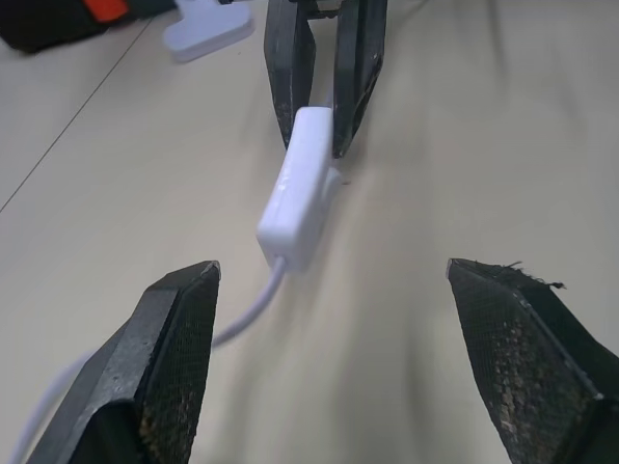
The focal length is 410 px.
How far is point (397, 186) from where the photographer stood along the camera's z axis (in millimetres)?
202

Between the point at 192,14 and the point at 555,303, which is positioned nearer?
the point at 555,303

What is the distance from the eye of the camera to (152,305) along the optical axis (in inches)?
2.87

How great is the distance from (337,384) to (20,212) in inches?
9.51

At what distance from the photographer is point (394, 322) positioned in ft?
0.54

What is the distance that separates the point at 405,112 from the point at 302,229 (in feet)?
0.45

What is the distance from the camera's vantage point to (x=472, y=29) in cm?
25.4

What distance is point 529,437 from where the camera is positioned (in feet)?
0.23

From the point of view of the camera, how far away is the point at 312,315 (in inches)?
6.88

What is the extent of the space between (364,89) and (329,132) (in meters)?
0.02

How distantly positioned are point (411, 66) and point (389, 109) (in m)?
0.04

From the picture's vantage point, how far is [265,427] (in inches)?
6.04

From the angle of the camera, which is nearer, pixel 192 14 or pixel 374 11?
pixel 374 11

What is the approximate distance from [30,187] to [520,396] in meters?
0.32

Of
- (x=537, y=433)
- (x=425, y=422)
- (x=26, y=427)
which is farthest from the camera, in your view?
(x=26, y=427)

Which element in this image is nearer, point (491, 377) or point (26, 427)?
point (491, 377)

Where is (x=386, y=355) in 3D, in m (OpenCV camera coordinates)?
(0.030, 0.048, 0.158)

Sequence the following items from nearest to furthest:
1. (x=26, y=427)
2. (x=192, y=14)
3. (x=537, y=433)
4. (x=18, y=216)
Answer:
(x=537, y=433)
(x=26, y=427)
(x=18, y=216)
(x=192, y=14)

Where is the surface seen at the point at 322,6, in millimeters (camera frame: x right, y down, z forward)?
(5, -93, 169)

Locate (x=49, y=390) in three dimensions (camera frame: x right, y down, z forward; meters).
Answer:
(-0.118, 0.072, 0.181)

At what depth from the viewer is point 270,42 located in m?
0.16

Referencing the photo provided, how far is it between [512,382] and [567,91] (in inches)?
7.66

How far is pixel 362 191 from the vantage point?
0.672 feet
